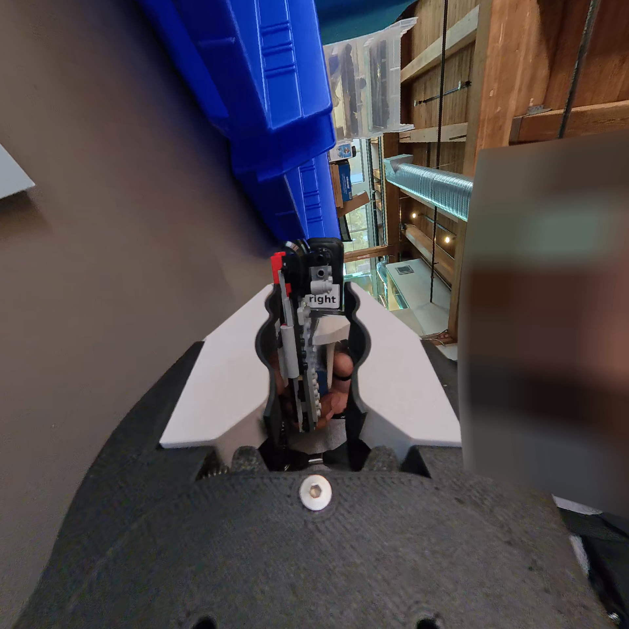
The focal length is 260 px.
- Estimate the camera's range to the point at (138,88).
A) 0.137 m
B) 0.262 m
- A) 0.137 m
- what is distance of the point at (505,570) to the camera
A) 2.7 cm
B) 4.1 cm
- B) 4.1 cm
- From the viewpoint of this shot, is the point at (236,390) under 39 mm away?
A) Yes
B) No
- B) No
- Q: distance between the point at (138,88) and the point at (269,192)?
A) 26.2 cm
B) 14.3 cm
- B) 14.3 cm
